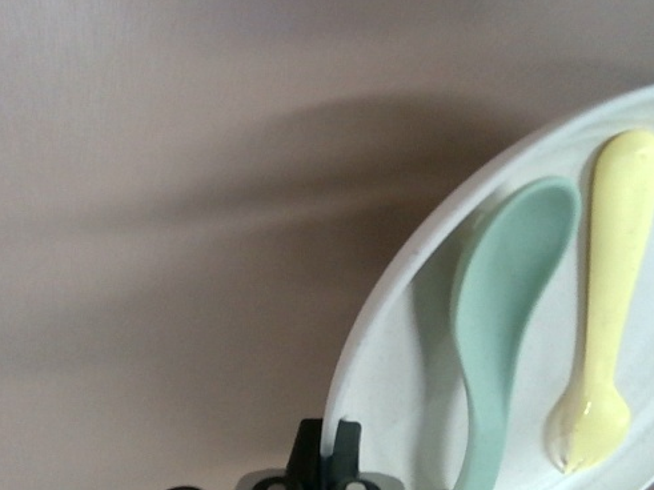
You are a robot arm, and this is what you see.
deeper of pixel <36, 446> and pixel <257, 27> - Pixel <36, 446>.
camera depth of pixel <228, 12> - 191 millimeters.
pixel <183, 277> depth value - 235 millimeters.
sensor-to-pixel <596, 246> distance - 167 millimeters.
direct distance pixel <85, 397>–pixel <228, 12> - 192 millimeters.
